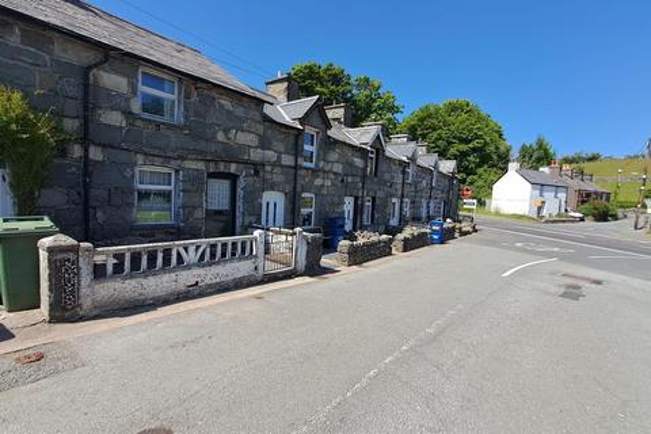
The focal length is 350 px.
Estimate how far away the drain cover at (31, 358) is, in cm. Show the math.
Edge pixels: (15, 361), (44, 354)
Physical span ≈ 35.4 cm
Apparent span = √((44 − 15)² + (361 − 354)²) = 30 px
Distance from the camera = focal length × physical span / apparent span = 350 × 35.4 / 30 = 413.0 cm
